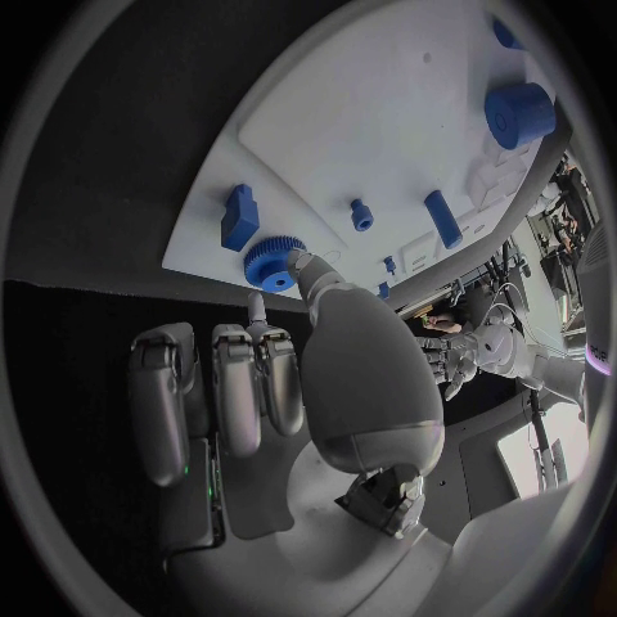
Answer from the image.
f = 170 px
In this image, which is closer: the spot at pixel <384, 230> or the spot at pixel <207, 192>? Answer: The spot at pixel <207, 192> is closer.
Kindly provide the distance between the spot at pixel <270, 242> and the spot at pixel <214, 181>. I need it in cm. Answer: Roughly 5.9 centimetres.
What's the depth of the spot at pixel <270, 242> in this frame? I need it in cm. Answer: Close to 12.7 centimetres.
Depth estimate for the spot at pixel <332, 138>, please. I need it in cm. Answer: Estimated at 6.2 centimetres.
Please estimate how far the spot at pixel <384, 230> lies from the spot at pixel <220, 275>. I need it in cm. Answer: Just about 15.1 centimetres.
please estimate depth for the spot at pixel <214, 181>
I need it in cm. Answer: Estimated at 7.3 centimetres.
